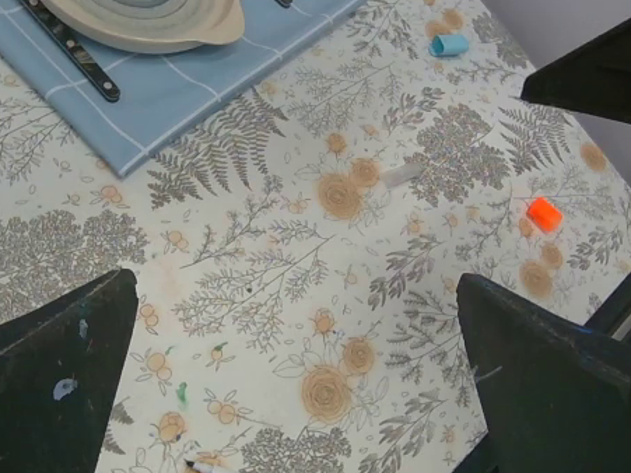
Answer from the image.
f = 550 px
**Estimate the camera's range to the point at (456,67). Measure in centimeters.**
The point at (456,67) sits about 62.7 cm away.

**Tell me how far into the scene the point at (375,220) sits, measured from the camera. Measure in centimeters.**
Its depth is about 49.6 cm.

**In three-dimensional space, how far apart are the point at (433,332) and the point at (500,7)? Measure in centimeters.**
Looks like 49.3 cm.

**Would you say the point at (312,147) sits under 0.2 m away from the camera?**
no

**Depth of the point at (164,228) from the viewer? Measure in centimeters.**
Around 41.3 cm.

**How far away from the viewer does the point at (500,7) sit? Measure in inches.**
Approximately 28.9 in.

